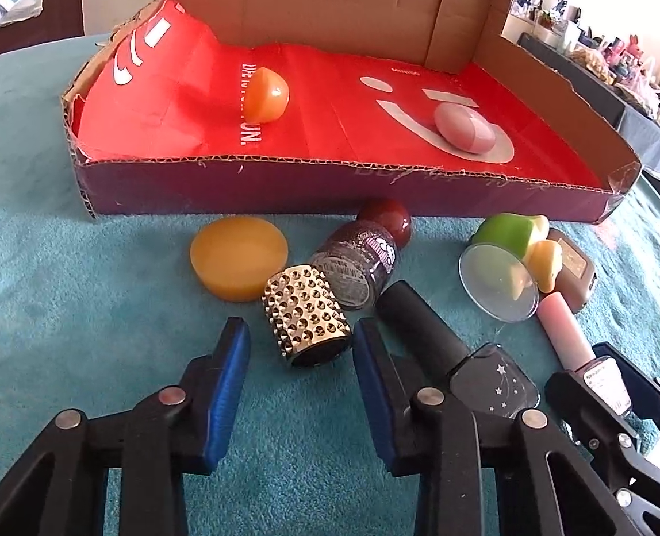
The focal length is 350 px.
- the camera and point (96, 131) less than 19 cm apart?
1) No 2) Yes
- 2) Yes
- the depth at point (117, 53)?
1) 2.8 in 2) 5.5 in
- 2) 5.5 in
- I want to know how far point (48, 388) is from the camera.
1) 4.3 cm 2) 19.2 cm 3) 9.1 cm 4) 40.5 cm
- 3) 9.1 cm
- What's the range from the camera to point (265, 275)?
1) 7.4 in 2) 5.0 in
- 2) 5.0 in
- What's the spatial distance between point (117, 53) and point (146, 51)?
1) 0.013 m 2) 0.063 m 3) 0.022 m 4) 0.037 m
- 2) 0.063 m
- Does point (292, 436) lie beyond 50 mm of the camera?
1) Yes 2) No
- 1) Yes
